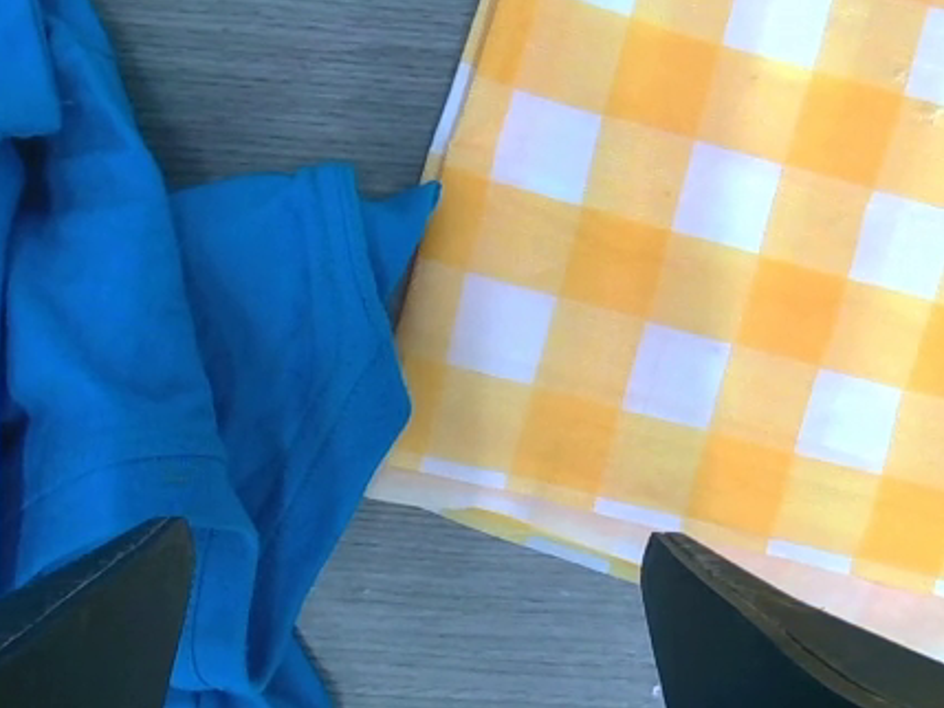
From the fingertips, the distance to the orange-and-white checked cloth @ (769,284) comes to 15 cm.
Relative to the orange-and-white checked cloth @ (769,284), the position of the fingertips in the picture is lower.
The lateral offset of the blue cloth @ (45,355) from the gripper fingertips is 8 cm left.
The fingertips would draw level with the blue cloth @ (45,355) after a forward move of 6 cm.
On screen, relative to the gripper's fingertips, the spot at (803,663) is lower.
